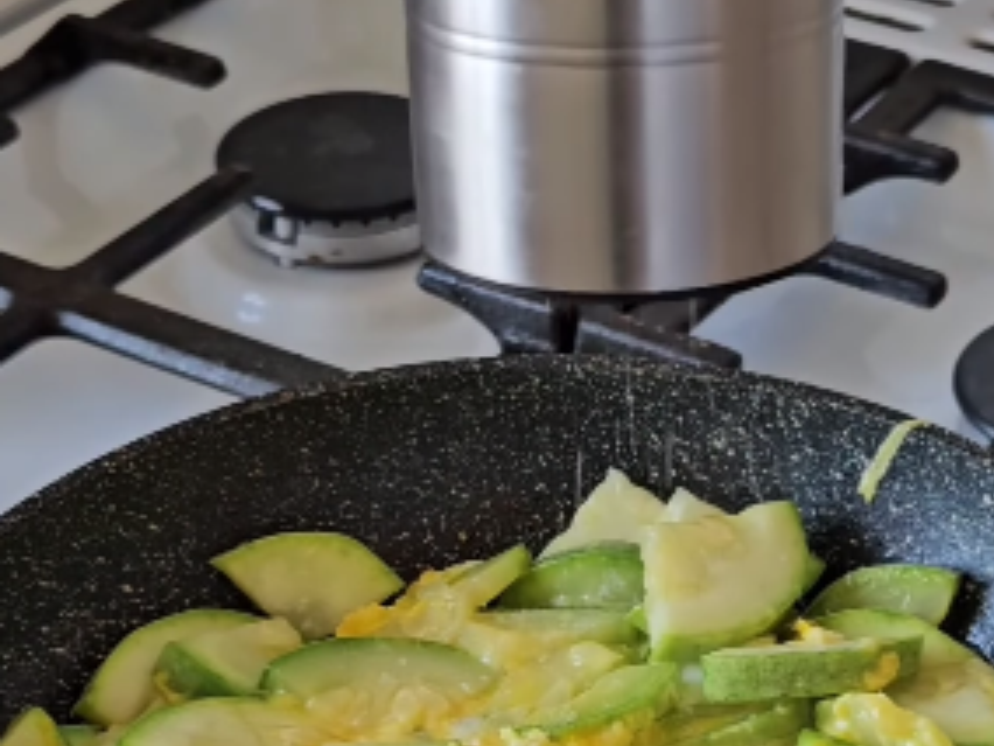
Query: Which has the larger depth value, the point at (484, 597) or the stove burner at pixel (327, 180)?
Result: The stove burner at pixel (327, 180) lies farther out.
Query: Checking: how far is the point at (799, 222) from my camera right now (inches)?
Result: 25.7in, roughly.
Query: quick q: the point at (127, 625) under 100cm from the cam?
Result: Yes.
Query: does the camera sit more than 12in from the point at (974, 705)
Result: Yes.
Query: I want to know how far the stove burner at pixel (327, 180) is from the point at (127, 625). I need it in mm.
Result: The distance is about 181mm.
